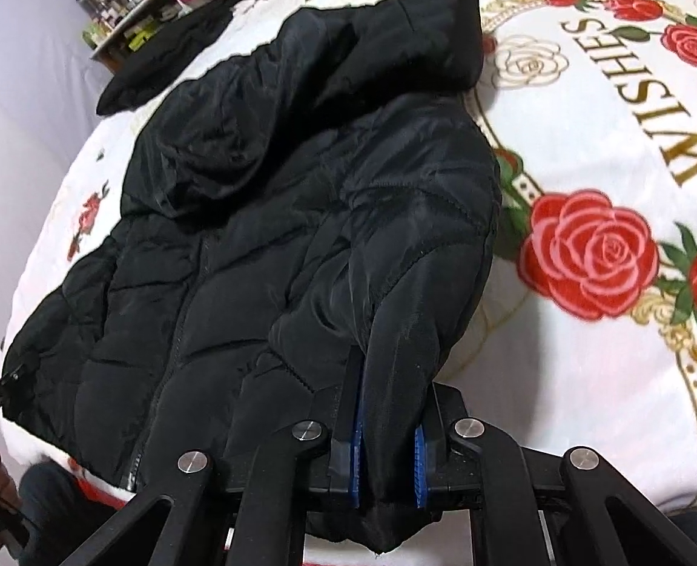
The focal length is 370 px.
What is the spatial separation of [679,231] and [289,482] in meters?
0.250

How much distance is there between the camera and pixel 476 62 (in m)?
0.269

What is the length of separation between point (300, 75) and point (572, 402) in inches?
12.68

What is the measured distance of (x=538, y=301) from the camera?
0.198m

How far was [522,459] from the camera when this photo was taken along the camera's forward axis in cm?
6.5

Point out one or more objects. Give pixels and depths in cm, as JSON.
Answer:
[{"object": "black quilted hooded jacket", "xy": [277, 172], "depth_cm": 31.6}, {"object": "rose-patterned bed blanket", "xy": [659, 160], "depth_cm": 18.7}, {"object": "folded black garment", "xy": [168, 51], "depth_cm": 77.3}]

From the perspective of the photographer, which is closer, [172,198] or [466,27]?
[466,27]

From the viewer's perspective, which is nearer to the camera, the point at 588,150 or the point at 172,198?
the point at 588,150

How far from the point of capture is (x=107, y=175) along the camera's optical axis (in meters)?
0.676

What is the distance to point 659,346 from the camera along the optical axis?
14.9cm

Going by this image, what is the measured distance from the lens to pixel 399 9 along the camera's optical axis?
287mm

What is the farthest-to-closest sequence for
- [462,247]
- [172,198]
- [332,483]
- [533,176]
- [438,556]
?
[172,198] > [533,176] > [438,556] > [462,247] > [332,483]

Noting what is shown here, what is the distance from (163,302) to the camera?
31.5 cm

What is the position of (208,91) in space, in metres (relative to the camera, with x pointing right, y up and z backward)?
(-0.151, 0.195, -0.333)

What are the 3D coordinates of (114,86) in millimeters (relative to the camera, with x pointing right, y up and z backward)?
(-680, 535, -794)

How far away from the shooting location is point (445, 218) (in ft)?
0.469

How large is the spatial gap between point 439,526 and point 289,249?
8.12 inches

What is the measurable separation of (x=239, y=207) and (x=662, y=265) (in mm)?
328
